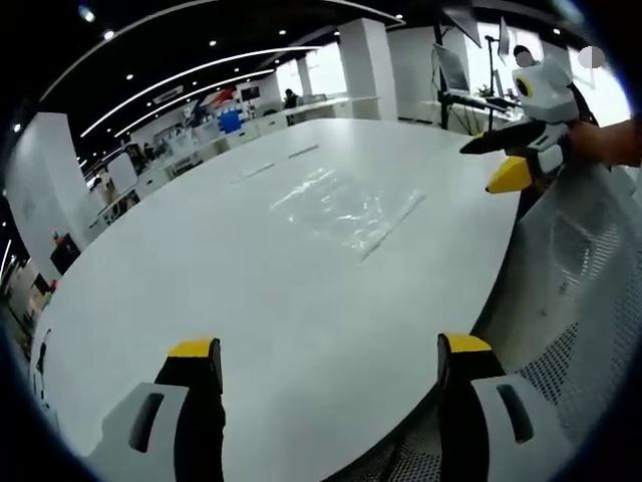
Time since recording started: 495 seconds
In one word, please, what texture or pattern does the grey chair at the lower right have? Mesh
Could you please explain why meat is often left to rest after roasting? Resting lets the juices settle back into the meat so that fewer run out when it is carved.
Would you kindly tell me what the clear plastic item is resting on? The clear plastic item is resting on the white table.
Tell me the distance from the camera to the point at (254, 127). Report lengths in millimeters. 2097
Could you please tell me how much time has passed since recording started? 495 seconds have passed since recording started.
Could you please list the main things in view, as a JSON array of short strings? ["white table", "clear plastic bag", "gripper fingers with yellow tips", "hand-held gripper at the right", "mesh chair", "ceiling lights", "pillars", "windows", "blue container"]
